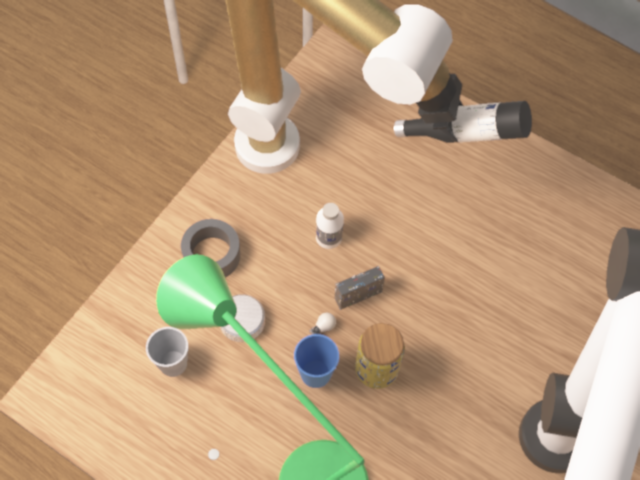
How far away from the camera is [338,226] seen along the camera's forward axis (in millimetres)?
1760

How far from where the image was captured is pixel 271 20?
156.8 centimetres

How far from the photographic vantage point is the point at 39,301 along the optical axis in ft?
8.239

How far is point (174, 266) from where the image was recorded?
1325 millimetres

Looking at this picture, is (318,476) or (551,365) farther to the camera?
(551,365)

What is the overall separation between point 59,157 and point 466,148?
1.315 meters

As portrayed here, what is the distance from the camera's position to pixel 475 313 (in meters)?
1.772

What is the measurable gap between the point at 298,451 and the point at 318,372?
153 mm

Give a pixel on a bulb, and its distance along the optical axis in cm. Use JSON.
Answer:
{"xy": [324, 324], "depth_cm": 172.4}

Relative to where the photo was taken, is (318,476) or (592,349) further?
(318,476)

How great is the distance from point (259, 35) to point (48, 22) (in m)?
1.601

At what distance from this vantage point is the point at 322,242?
181.2 centimetres

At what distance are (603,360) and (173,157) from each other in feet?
5.814

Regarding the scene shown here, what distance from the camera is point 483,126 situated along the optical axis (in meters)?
1.516

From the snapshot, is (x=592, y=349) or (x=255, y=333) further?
(x=255, y=333)

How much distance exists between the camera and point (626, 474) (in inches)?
44.77

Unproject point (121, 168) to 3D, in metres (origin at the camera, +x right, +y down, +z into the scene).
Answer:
(-0.573, -0.206, 2.705)

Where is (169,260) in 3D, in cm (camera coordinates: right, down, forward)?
(-29.1, 4.0, 181.0)
